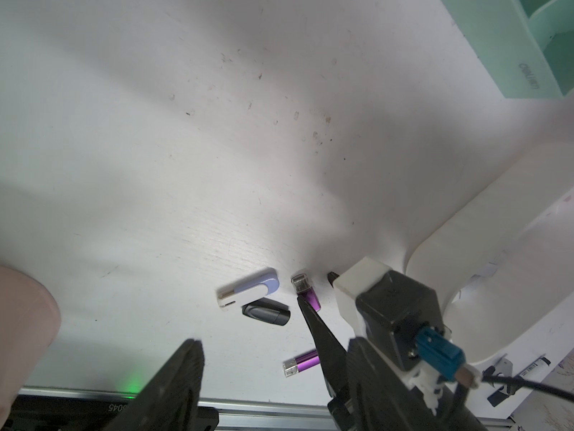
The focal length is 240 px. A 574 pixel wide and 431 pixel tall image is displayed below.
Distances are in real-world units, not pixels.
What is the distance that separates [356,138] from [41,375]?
330 mm

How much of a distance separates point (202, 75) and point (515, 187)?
0.31 meters

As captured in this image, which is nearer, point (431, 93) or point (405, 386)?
point (405, 386)

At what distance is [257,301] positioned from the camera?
0.24 meters

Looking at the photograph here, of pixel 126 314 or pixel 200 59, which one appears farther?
pixel 126 314

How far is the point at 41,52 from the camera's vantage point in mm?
127

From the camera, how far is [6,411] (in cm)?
12.7

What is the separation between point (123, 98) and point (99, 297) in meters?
0.15

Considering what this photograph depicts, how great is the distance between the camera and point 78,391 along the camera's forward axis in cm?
21.7

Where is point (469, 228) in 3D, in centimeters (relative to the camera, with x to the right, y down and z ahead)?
(18.4, 1.3, 25.3)

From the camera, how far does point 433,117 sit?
0.731 feet

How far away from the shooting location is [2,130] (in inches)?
5.27

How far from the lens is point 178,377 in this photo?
0.08 metres

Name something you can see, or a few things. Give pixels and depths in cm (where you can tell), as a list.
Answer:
- base rail (116,409)
- mint-green organizer (532,49): 18.0 cm

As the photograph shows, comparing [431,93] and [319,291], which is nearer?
[431,93]

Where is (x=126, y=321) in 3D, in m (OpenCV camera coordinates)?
(-0.140, 0.086, 0.205)

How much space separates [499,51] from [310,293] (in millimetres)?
252

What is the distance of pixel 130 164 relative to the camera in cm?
16.1
